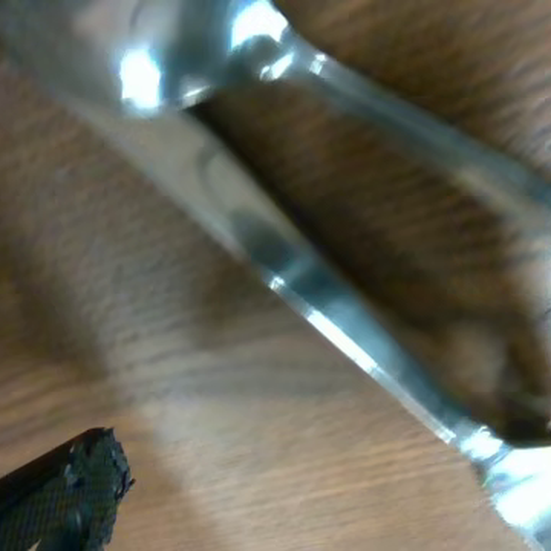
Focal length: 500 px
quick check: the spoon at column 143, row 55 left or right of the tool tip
Left.
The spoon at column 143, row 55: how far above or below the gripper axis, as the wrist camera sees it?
Up by 70mm.
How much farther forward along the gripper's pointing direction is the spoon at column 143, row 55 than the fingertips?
~18mm.
